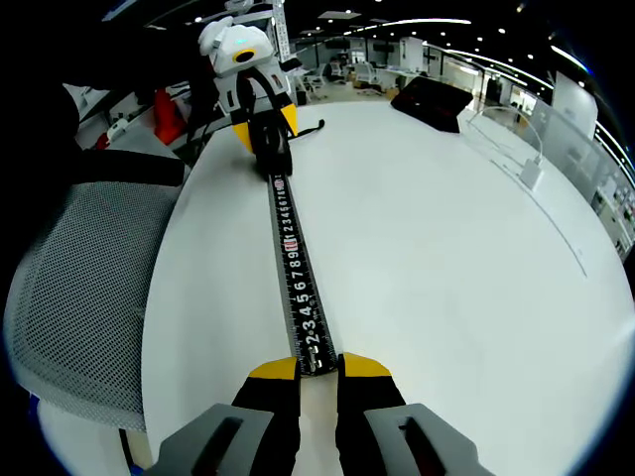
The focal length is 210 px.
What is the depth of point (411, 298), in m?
0.141
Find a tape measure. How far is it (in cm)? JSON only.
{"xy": [305, 317], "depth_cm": 13.5}
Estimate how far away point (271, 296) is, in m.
0.154
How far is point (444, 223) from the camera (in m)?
0.179
